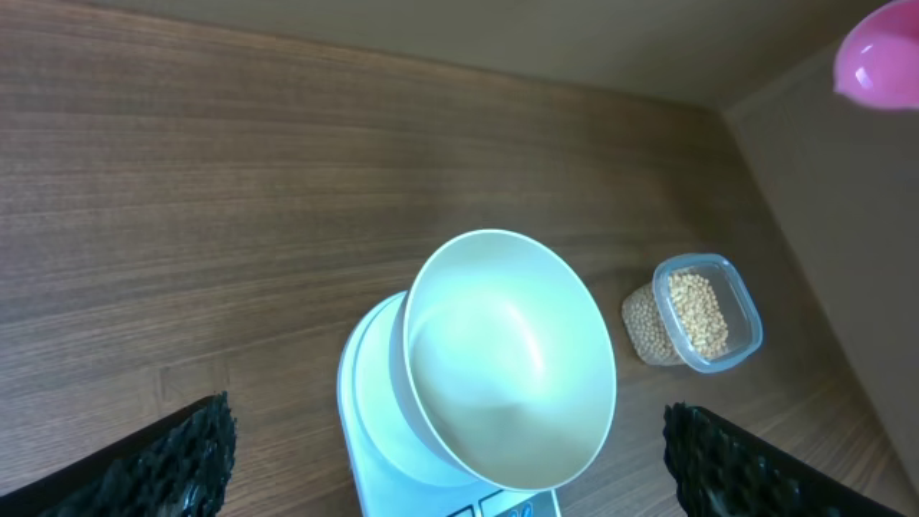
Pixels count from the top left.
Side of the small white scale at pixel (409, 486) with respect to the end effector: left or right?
Left for the small white scale at pixel (409, 486).
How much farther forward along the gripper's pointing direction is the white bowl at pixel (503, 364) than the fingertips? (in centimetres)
About 21.7 centimetres along the axis.
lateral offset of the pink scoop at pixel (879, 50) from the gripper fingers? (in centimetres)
My estimate is 30.1 centimetres right.
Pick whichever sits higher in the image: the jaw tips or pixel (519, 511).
In the image, the jaw tips appear higher than pixel (519, 511).
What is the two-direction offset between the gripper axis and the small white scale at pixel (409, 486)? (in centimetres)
The sideways and vertical offset from the gripper's axis to the small white scale at pixel (409, 486) is 3.2 centimetres left and 19.8 centimetres down.
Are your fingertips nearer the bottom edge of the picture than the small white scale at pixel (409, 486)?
No.
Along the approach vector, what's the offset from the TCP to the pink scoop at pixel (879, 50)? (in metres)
The pink scoop at pixel (879, 50) is 0.294 metres ahead.
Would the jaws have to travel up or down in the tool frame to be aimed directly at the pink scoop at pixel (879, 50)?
For pointing at the pink scoop at pixel (879, 50), the required vertical shift in the gripper frame is up.
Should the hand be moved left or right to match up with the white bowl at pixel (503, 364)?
I'm going with right.
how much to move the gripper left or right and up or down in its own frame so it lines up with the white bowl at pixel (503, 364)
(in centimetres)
The sideways and vertical offset from the gripper's axis to the white bowl at pixel (503, 364) is 3.4 centimetres right and 15.9 centimetres down.
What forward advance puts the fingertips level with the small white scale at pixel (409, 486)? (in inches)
5.5 inches along the approach axis.
